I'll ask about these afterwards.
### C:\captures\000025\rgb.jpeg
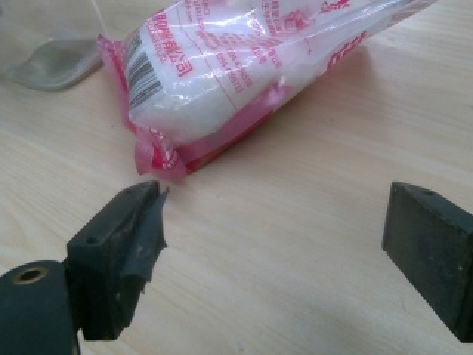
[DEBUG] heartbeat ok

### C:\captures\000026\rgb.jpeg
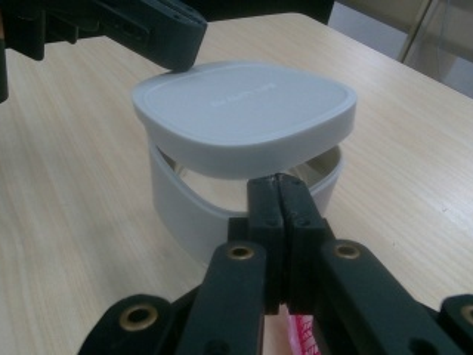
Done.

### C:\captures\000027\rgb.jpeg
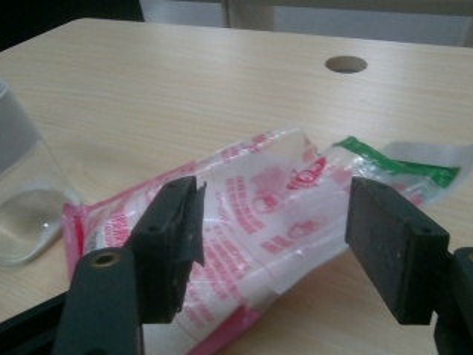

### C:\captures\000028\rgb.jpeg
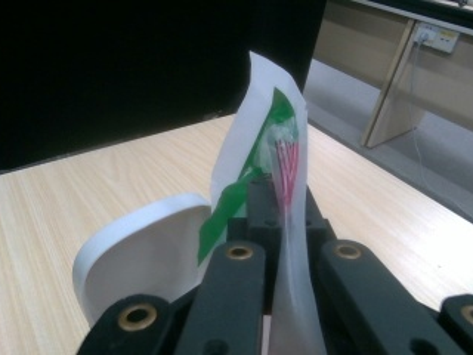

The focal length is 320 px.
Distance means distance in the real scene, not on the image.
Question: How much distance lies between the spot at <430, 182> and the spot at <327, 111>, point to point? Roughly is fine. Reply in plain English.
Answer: approx 78 centimeters

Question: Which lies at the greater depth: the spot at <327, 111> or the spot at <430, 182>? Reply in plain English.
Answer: It would be the spot at <327, 111>.

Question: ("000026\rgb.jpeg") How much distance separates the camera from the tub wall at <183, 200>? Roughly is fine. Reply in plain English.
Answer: Approximately 11 centimeters.

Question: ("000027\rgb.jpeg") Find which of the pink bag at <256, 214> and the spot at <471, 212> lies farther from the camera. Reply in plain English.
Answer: The farther one is the spot at <471, 212>.

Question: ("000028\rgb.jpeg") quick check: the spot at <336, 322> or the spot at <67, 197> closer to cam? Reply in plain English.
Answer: the spot at <336, 322>

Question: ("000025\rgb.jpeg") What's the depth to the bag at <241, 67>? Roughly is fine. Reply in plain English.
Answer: 15 centimeters, roughly.

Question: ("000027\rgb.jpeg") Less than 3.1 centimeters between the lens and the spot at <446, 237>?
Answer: Nope.

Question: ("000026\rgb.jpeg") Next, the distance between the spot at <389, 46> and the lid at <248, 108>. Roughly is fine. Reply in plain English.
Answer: Close to 218 centimeters.

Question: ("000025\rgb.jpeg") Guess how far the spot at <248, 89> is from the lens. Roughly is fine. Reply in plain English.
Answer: About 15 centimeters from the camera.

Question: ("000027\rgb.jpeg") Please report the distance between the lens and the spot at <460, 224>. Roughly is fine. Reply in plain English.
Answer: That's 21 centimeters.

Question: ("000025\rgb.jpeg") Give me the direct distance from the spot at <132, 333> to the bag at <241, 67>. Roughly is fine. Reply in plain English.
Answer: About 13 centimeters apart.

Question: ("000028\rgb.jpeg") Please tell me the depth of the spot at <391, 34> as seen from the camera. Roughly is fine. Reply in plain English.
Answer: Looks like 148 centimeters.

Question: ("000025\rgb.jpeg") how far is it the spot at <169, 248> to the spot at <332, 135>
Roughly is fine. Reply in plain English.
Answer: Close to 11 centimeters.

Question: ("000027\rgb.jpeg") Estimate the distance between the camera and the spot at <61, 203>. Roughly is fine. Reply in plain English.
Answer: I'd estimate 24 centimeters.

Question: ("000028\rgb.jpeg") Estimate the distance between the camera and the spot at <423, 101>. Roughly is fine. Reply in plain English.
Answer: Approximately 150 centimeters.

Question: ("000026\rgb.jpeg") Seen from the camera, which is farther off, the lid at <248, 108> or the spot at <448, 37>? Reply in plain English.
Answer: The spot at <448, 37> sits farther back.

